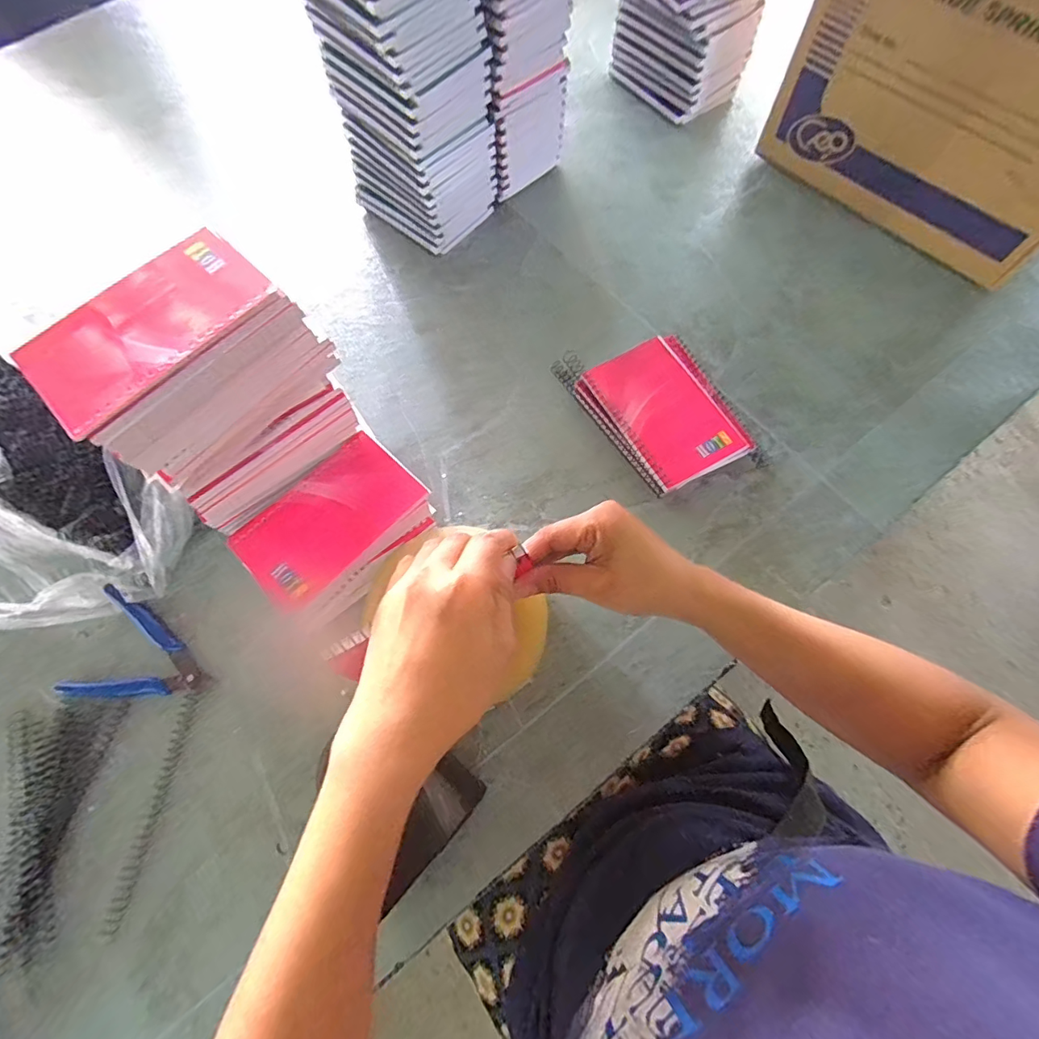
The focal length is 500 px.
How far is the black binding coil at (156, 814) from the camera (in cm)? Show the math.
Edges: (196, 692), (108, 938)
Real span across the line of sight ≈ 19.2 cm
Span in the image = √((196 - 108)² + (938 - 692)²) = 261 px
Depth = focal length · real span / span in the image = 500 · 19.2 / 261 = 36.8 cm
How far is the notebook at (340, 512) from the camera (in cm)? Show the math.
Edges: (260, 587), (407, 469)
Real span across the line of sight ≈ 13.9 cm
Span in the image = √((407 - 260)² + (587 - 469)²) = 189 px
Depth = focal length · real span / span in the image = 500 · 13.9 / 189 = 36.8 cm
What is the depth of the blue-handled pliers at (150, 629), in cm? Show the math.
Edges: (57, 683), (205, 682)
Real span across the line of sight ≈ 11.7 cm
Span in the image = √((205 - 57)² + (683 - 682)²) = 148 px
Depth = focal length · real span / span in the image = 500 · 11.7 / 148 = 39.5 cm
